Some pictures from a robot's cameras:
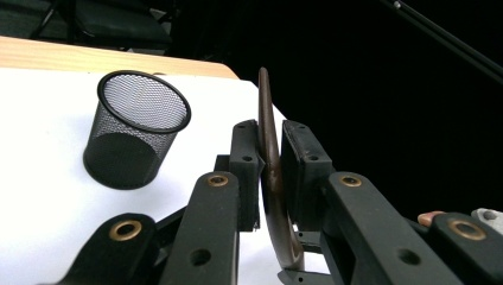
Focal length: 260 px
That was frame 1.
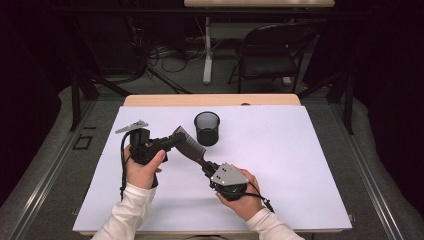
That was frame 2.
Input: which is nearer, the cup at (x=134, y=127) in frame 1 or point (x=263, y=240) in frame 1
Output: the cup at (x=134, y=127) in frame 1
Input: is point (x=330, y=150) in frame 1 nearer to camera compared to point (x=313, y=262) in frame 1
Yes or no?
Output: no
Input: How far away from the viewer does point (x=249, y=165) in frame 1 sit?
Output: 8 centimeters
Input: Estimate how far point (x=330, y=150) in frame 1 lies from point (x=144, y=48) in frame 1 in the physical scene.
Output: 96 centimeters
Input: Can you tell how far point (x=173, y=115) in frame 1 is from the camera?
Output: 29 centimeters
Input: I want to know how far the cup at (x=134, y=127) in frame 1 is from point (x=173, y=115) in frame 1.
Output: 8 centimeters
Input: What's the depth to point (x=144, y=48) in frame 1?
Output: 107 centimeters
